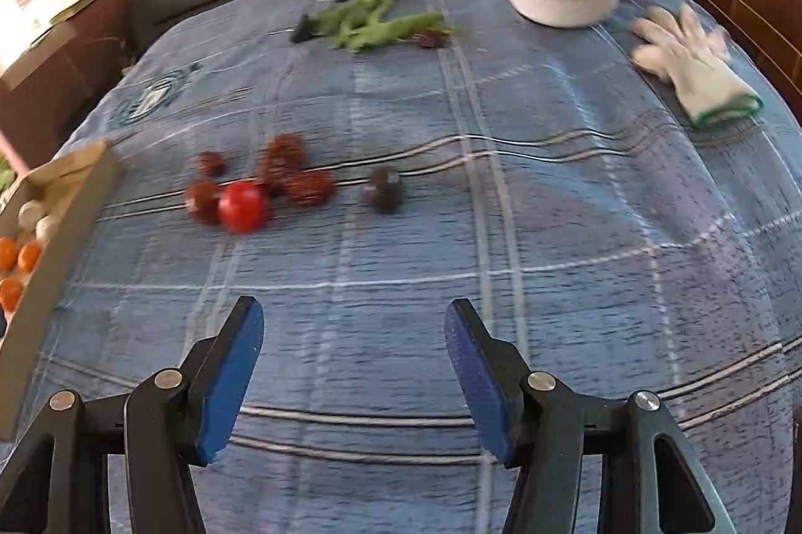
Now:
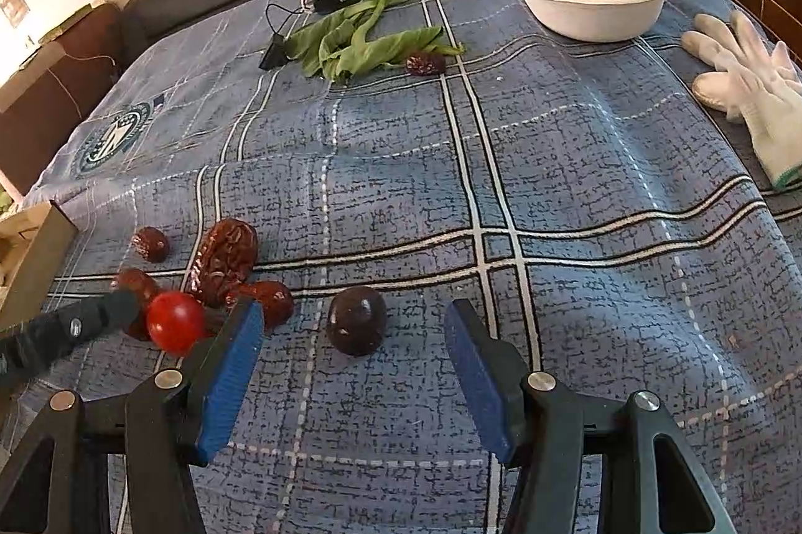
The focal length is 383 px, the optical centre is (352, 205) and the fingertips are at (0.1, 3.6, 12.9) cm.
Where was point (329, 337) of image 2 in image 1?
[364, 203]
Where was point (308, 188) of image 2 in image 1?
[342, 118]
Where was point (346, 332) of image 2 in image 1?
[379, 191]
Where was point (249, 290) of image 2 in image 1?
[303, 181]
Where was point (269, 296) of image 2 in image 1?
[320, 180]
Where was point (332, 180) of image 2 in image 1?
[361, 112]
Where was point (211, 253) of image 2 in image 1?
[273, 156]
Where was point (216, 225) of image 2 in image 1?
[275, 140]
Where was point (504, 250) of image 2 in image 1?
[482, 146]
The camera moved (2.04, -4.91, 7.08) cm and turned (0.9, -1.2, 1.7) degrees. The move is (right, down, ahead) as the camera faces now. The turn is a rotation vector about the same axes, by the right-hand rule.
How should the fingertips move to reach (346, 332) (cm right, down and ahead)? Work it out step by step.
Match in image 1: (379, 191)
Lens distortion: small
Corrected for the turn = (379, 191) rotated by (-0.9, 1.2, -1.7) degrees = (387, 196)
Parallax in y = 196 - 332 = -136 px
Pixels from centre = 196 - 205 = -9 px
Depth = (focal length · move down - pixels from centre · move ahead) / parallax = (383 · (-4.91) - (-9) · 7.08) / (-136) = (-1880.53 - (-63.72)) / (-136) = -1816.81 / (-136) = 13.4 cm
Right of the camera ≈ -0.2 cm
Down from the camera ≈ 4.6 cm
Offset = (right, down, depth) - fingertips = (-0.2, 4.6, 13.4) - (0.1, 3.6, 12.9) = (-0.3, 1.0, 0.5) cm
Between the fingers? maybe
